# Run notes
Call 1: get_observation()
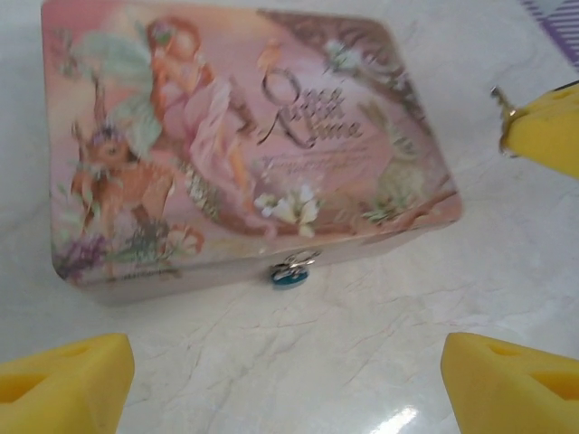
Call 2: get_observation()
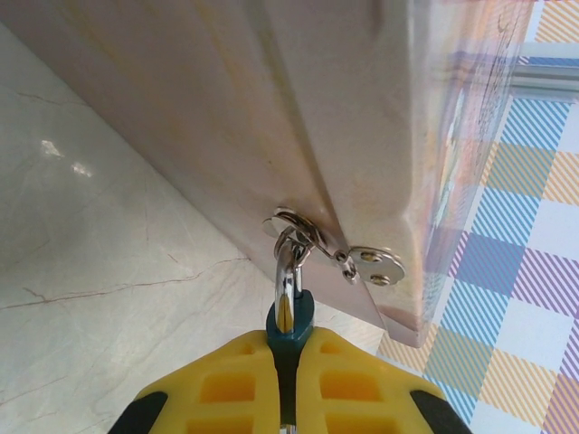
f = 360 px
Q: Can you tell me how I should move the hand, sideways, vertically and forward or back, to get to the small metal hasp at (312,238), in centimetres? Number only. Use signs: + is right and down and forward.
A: [0.6, -3.1, 0.5]
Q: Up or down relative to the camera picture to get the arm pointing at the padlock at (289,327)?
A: up
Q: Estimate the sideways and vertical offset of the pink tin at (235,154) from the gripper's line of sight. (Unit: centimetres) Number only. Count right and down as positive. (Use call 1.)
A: [-2.8, -1.6]
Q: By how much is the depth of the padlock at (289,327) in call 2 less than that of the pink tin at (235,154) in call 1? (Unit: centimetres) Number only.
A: 12.3
